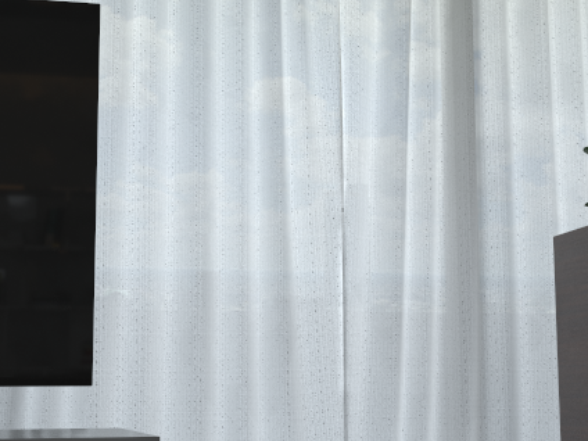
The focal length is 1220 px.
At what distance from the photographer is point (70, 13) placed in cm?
227

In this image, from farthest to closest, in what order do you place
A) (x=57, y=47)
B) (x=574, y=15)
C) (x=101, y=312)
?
(x=574, y=15) > (x=101, y=312) > (x=57, y=47)

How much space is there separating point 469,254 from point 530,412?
53 cm

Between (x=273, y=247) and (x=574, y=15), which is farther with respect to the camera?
(x=574, y=15)

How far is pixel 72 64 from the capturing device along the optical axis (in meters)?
2.26

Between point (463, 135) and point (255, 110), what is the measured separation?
0.65 meters

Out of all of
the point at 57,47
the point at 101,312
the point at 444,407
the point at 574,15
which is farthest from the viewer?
the point at 574,15

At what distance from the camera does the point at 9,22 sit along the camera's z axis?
2.24 meters

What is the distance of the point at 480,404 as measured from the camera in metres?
3.73

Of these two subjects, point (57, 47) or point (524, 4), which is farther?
point (524, 4)

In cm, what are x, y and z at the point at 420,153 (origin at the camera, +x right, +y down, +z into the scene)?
(40, -21, 380)

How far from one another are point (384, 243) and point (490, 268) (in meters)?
0.36

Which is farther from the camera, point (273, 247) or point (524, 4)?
point (524, 4)

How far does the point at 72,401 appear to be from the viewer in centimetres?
349

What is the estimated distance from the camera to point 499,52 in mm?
3885

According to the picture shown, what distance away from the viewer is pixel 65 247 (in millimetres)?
2206

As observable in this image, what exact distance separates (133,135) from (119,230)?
0.96ft

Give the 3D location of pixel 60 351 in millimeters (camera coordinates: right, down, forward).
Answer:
(-412, 231, 2178)

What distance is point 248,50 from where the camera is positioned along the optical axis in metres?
3.73

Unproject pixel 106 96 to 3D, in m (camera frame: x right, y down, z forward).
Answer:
(-0.55, -0.36, 3.58)

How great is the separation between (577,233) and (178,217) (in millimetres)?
1245

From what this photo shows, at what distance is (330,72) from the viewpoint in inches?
148

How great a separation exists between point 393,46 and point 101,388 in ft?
4.47
